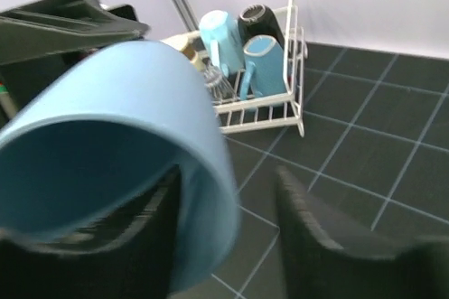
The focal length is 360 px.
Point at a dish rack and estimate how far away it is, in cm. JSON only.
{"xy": [280, 110], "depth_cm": 64.0}
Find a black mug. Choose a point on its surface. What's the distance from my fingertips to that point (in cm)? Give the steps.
Where the fingertips would meet: at (227, 176), depth ≈ 14.9 cm
Black mug: at (257, 20), depth ≈ 62.4 cm
Forward = object depth - fingertip depth = 62.4 - 14.9 = 47.5 cm
Right of the fingertips ≈ 4.4 cm
Down from the fingertips ≈ -21.7 cm
Straight-line distance = sqrt(forward^2 + right^2 + down^2) = sqrt(47.5^2 + 4.4^2 + (-21.7)^2) = 52.4 cm
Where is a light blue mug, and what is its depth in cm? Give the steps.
Position in the image: (218, 25)
Opposite edges: (214, 11), (230, 74)
Span in pixels = sqrt((230 - 214)^2 + (74 - 11)^2) = 65 px
True span ≈ 12.7 cm
Distance from the camera = focal length * true span / span in pixels = 360 * 12.7 / 65 = 70.3 cm
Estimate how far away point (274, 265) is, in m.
0.485
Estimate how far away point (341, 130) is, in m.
0.596
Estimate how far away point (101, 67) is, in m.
0.122
